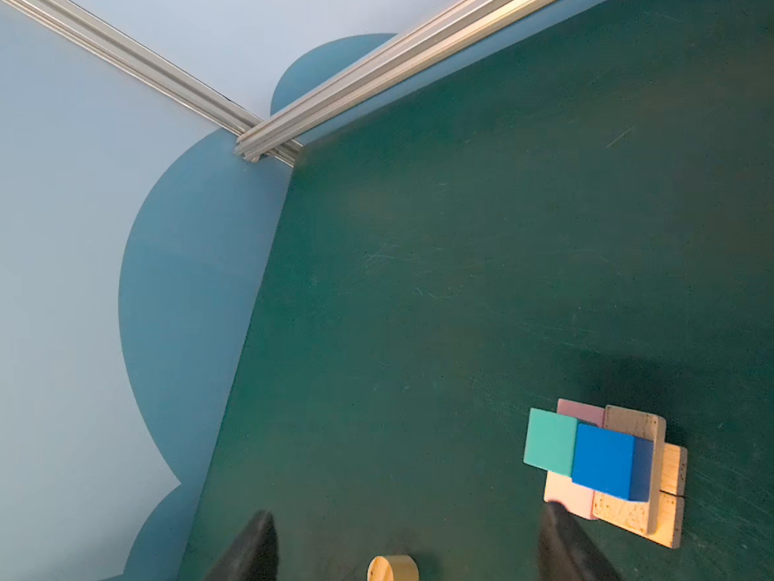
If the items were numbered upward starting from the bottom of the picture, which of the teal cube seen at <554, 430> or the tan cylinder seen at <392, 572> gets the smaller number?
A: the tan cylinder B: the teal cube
A
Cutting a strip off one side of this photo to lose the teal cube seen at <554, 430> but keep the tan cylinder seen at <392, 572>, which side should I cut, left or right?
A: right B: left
A
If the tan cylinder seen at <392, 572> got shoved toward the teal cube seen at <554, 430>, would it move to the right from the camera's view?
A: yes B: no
A
